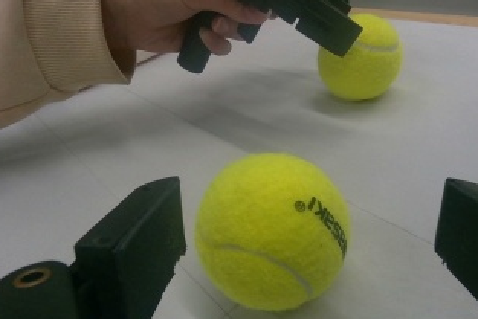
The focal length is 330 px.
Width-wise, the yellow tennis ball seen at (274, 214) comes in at 59 mm.
